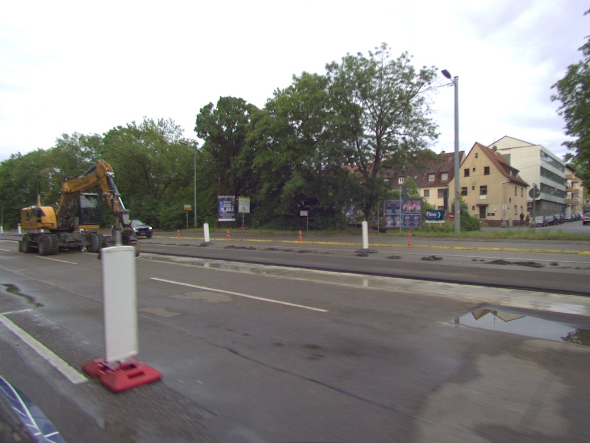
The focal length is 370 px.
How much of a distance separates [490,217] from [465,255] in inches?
1810

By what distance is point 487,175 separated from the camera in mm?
53930

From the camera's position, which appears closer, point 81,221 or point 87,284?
point 87,284

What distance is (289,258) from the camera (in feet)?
47.5

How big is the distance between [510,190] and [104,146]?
200 ft

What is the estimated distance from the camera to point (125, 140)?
4779cm

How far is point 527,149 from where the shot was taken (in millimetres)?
68188

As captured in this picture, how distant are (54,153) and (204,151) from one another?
40308 mm

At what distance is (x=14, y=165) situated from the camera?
81.4 metres

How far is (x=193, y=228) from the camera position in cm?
4600

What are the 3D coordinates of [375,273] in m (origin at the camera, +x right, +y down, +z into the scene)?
(2.19, 1.38, 9.94)

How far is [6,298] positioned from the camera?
8.30 meters

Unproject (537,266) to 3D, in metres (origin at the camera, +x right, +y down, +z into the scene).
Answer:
(6.63, 1.19, 9.75)

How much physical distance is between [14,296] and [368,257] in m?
10.2

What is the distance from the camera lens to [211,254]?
17.0 metres

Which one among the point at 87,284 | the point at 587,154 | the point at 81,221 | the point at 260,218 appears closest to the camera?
the point at 87,284

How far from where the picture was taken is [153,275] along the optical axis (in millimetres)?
11058

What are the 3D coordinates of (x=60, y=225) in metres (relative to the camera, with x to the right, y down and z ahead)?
(-12.06, 0.21, 19.56)

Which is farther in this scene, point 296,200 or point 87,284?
point 296,200

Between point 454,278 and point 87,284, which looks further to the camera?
point 87,284

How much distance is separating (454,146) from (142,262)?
1951cm

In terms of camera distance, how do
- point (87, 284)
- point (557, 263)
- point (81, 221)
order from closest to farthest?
point (87, 284), point (557, 263), point (81, 221)

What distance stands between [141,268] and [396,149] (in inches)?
873
